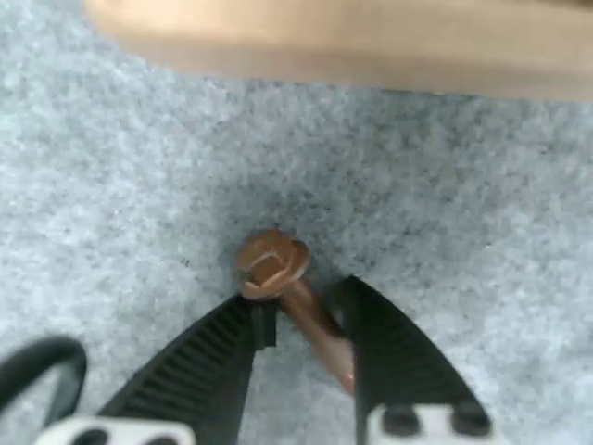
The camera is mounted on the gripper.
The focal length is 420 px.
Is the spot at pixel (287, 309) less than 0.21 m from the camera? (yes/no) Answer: Yes
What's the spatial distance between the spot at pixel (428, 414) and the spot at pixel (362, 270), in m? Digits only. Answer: 0.052
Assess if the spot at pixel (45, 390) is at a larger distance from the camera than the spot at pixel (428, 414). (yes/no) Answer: Yes
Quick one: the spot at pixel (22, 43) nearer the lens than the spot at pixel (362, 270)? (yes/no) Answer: Yes
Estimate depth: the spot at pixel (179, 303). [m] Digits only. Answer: 0.117
